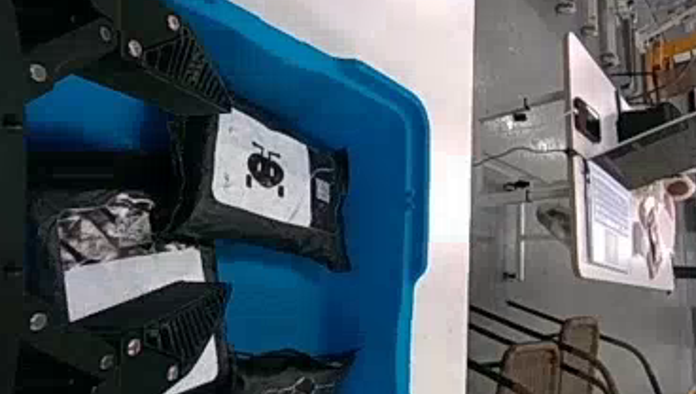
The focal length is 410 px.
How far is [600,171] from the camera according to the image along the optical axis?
98.2 centimetres

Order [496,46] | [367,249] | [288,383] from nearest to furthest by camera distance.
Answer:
[288,383] < [367,249] < [496,46]

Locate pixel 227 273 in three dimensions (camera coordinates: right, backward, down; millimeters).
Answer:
(-71, -250, 46)

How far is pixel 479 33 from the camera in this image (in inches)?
84.33

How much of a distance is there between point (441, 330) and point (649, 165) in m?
0.925

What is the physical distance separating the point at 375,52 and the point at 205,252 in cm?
24.0

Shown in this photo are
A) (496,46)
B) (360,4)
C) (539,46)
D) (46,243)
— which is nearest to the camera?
(46,243)

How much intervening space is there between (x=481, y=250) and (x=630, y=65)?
12.580 feet

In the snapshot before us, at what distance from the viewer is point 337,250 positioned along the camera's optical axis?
272 millimetres

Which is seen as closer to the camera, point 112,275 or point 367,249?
point 112,275

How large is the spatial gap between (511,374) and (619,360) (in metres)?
3.128

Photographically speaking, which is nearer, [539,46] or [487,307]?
[487,307]

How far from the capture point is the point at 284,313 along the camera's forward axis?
27.5 centimetres

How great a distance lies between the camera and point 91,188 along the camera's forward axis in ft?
0.635

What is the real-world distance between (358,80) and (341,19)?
12.4 centimetres

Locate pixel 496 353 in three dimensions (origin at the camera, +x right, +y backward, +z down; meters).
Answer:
(0.719, -1.946, 0.755)

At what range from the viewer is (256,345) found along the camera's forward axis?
260 mm

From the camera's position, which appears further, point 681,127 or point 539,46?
point 539,46

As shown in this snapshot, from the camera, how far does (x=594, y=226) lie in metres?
0.917

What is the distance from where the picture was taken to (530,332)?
1.536 meters

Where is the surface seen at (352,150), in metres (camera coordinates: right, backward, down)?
(0.004, -0.306, -0.035)

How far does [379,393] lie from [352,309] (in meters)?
0.055

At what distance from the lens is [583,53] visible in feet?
3.370
